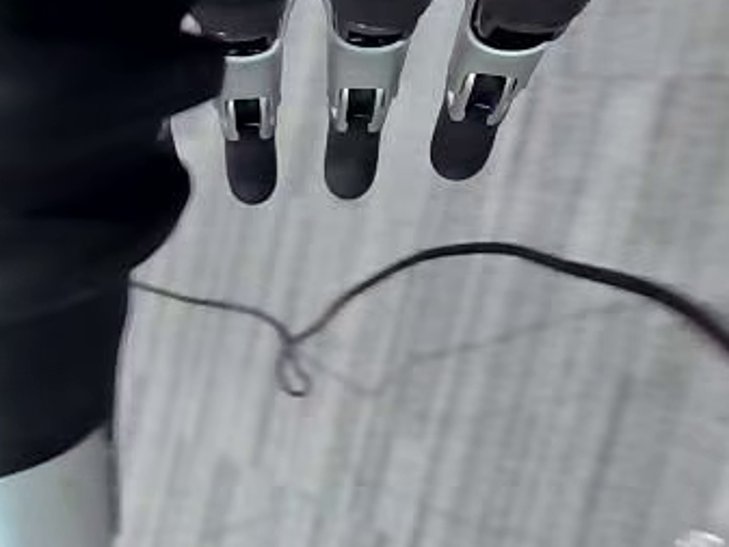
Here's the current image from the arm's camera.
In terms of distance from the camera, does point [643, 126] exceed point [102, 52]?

Yep

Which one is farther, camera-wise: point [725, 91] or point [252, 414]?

Point [252, 414]

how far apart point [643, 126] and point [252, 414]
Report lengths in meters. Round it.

0.53m

